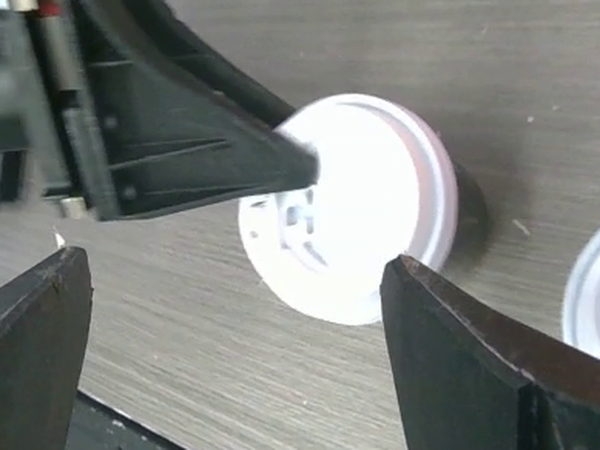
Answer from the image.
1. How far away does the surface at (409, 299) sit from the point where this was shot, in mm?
It's 129 millimetres away.
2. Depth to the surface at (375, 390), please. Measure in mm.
Estimated at 354 millimetres.
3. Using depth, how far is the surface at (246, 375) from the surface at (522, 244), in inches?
About 6.9 inches.
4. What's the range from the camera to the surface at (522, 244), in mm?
Looks like 318 millimetres.
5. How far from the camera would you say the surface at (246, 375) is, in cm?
Roughly 39.8 centimetres from the viewpoint.
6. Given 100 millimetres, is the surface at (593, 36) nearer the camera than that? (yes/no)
No
